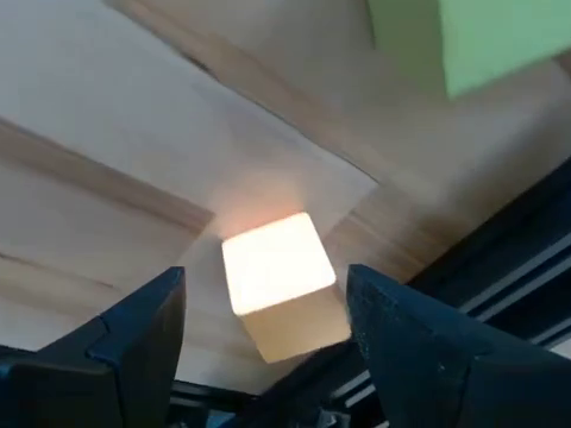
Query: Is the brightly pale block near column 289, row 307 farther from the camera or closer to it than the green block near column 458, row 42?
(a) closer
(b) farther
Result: b
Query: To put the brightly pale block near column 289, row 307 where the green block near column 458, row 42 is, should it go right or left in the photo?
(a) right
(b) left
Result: a
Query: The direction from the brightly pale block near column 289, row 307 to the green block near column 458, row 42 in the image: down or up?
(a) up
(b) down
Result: a
